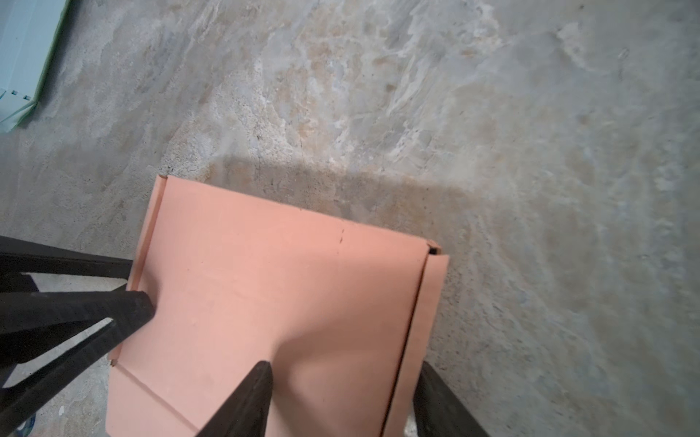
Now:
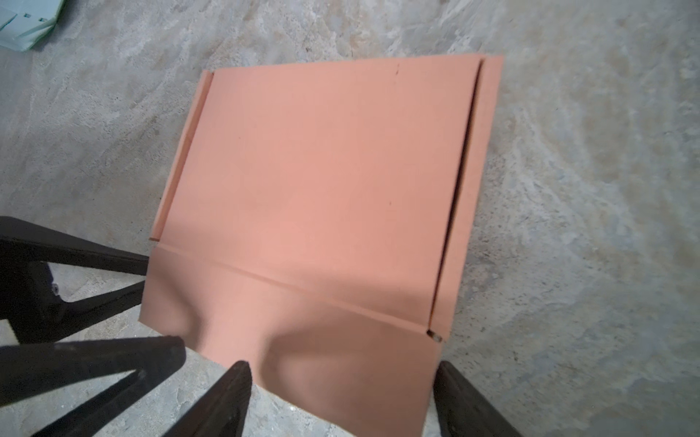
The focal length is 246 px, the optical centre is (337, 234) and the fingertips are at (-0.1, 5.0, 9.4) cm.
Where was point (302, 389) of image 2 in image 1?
out of view
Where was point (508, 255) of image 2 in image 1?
[468, 387]
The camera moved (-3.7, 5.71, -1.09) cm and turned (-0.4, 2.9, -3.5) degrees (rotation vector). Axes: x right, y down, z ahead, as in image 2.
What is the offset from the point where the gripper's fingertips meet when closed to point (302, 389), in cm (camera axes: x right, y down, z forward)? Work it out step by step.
Same point in image 1: out of view, so can't triangulate
Estimated depth ≈ 9.7 cm
Right of the camera ≈ -1.3 cm
Down from the camera ≈ 5.7 cm
From the fingertips = (right, down, depth) - fingertips = (-1.3, 5.7, 9.7) - (-0.1, 5.0, 9.4) = (-1.2, 0.7, 0.3) cm
Between the fingers? yes
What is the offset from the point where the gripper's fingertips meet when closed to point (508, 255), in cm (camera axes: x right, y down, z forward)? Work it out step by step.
Same point in image 1: (468, 387)
Lens distortion: small
With the camera's turn undone = (468, 387) rotated by (0.4, -2.9, 3.5) degrees = (443, 388)
Shift in y = 388 - 255 = 133 px
Pixels from centre = 388 - 234 = 154 px
Depth = (focal length × move down - pixels from centre × move ahead) / shift = (246 × 5.71 - 154 × (-1.09)) / 133 = (1404.66 - (-167.86)) / 133 = 1572.52 / 133 = 11.8 cm
Right of the camera = (x - centre x) × depth / focal length = (508 - 337) × 11.8 / 246 = 8.2 cm
Down from the camera = (y - centre y) × depth / focal length = (255 - 234) × 11.8 / 246 = 1.0 cm
From the fingertips = (right, down, depth) - fingertips = (8.2, 1.0, 11.8) - (-0.1, 5.0, 9.4) = (8.3, -4.0, 2.4) cm
Between the fingers? no
